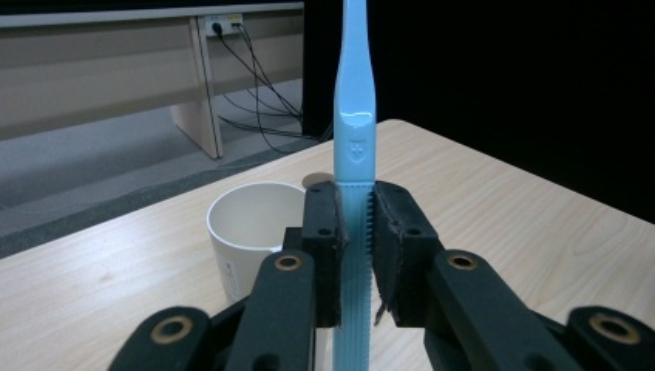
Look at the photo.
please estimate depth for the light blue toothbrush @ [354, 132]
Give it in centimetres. Approximately 9.4 centimetres.
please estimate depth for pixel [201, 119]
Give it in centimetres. Approximately 170.5 centimetres.
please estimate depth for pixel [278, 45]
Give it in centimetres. Approximately 165.4 centimetres.
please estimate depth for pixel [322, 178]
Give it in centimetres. Approximately 45.8 centimetres.
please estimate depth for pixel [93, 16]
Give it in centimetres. Approximately 110.6 centimetres.
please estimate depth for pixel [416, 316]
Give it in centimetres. Approximately 7.9 centimetres.
